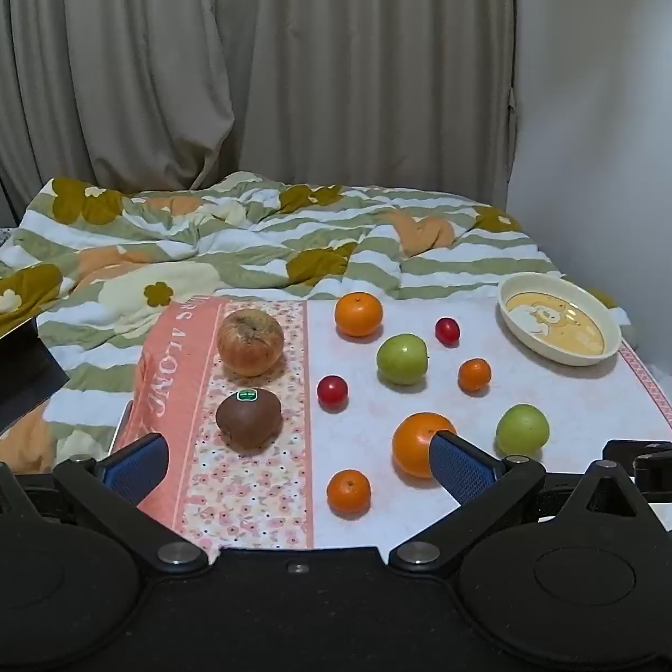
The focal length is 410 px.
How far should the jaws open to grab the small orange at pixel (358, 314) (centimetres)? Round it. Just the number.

6

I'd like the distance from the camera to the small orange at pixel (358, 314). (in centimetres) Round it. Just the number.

47

